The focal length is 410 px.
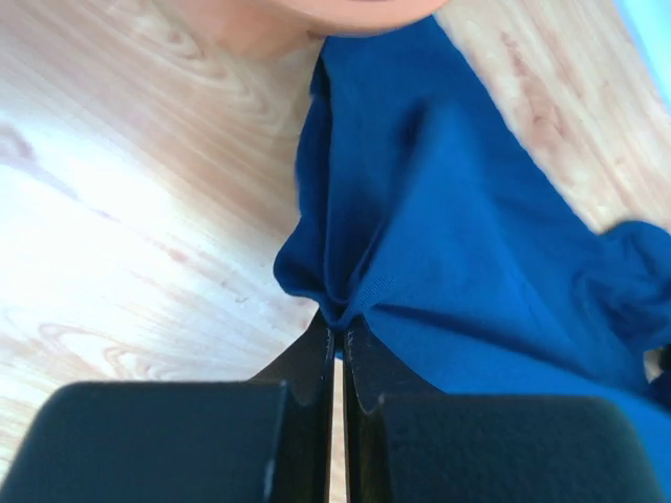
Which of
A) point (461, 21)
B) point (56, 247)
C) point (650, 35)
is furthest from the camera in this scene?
point (650, 35)

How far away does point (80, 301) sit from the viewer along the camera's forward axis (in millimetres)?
270

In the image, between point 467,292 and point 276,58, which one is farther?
point 467,292

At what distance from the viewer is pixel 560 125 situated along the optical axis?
1.378 feet

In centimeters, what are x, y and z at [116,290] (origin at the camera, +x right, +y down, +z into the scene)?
(-15.5, 2.5, 27.8)

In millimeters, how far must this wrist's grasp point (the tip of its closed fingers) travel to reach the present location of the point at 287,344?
204

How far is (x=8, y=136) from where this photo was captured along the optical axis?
9.36 inches

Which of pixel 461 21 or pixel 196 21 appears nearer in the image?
pixel 196 21

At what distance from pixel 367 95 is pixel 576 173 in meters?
0.272

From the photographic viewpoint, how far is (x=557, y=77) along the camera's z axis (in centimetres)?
40.5

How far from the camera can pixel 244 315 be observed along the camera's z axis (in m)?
0.320

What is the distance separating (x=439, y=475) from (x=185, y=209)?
28.7cm

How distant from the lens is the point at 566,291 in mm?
466

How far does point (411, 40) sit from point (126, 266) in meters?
0.279

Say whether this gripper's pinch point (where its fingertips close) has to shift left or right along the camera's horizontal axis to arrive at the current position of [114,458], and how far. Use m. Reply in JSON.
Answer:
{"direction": "left", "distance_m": 0.016}

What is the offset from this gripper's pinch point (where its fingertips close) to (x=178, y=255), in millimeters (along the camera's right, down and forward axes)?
(-116, -20, 142)

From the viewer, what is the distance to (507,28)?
0.370 m

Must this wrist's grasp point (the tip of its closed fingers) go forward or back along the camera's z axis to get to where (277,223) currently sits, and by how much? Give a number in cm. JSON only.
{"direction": "forward", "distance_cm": 16.7}

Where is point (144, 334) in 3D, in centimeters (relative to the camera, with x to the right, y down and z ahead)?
(-14.2, 5.8, 29.1)

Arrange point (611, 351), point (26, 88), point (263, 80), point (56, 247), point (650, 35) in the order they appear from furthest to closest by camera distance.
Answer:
1. point (611, 351)
2. point (650, 35)
3. point (263, 80)
4. point (56, 247)
5. point (26, 88)

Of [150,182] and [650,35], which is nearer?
[150,182]

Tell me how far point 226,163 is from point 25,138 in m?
0.118

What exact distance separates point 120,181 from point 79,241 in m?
0.047

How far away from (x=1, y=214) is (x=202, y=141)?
0.127 metres

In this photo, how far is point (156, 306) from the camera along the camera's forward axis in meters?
0.291

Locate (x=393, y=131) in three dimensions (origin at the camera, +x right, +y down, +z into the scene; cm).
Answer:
(4.0, -9.7, 32.2)

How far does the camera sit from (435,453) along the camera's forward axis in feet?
0.099
